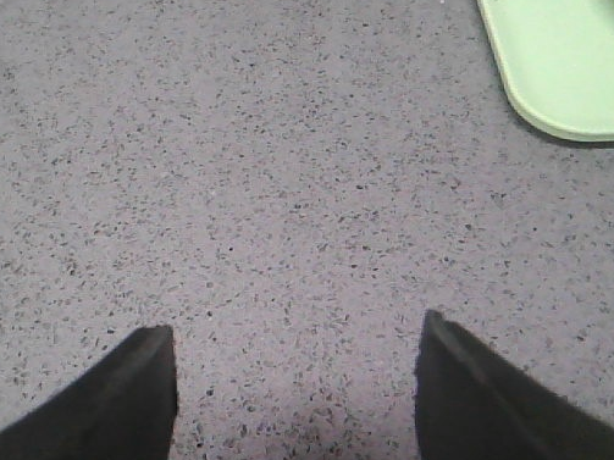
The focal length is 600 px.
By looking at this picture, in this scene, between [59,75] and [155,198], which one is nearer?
[155,198]

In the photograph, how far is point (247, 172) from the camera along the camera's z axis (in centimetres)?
28.9

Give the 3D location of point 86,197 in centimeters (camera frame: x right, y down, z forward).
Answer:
(-10.4, -1.6, 28.0)

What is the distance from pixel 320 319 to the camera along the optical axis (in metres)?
0.248

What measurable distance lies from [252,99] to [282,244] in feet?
0.301

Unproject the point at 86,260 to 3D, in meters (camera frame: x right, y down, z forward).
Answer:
(-0.097, 0.013, 0.262)

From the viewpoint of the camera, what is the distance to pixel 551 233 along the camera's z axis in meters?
0.273

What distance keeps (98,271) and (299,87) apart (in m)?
0.143

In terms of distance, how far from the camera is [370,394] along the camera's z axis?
0.760 feet

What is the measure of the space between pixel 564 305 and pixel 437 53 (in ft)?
0.519

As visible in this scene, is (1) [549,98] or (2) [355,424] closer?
(2) [355,424]

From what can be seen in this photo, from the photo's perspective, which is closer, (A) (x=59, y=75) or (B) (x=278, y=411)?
(B) (x=278, y=411)

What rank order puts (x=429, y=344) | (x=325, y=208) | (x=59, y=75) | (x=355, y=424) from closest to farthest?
1. (x=429, y=344)
2. (x=355, y=424)
3. (x=325, y=208)
4. (x=59, y=75)

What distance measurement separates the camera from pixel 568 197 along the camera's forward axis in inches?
11.19

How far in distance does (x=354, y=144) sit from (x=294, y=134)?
31 mm

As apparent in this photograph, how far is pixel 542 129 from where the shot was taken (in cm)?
29.9

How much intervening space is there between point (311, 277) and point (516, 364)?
8.9 cm

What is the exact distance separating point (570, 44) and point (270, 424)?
264 millimetres

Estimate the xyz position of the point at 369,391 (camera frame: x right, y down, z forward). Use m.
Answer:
(0.024, 0.062, 0.232)

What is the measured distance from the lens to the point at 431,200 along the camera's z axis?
0.924 ft

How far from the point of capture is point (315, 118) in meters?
0.309

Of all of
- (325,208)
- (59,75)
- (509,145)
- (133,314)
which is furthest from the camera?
(59,75)

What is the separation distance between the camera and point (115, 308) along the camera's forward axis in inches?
9.82
